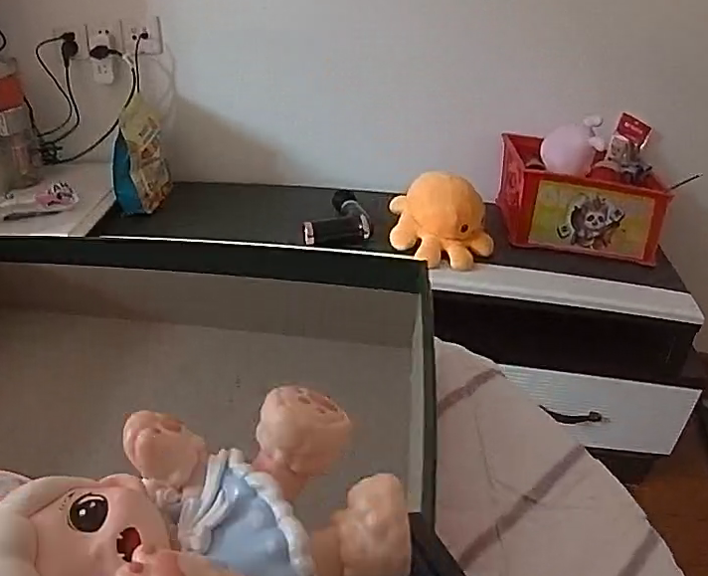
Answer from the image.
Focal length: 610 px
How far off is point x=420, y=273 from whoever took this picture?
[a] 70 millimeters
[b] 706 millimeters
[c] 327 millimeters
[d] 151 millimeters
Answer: [c] 327 millimeters
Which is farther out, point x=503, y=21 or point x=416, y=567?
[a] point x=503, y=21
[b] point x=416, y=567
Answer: [a] point x=503, y=21
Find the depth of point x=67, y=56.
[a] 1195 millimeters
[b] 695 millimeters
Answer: [a] 1195 millimeters
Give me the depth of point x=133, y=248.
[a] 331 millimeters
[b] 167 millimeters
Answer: [a] 331 millimeters
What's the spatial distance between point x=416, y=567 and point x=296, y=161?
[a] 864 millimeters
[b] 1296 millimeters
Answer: [b] 1296 millimeters
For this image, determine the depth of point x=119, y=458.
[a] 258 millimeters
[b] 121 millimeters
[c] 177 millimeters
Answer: [a] 258 millimeters
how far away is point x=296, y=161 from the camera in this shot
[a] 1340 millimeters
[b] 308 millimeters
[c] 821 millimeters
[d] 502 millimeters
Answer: [a] 1340 millimeters
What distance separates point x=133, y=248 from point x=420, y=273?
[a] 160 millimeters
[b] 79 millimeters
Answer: [a] 160 millimeters
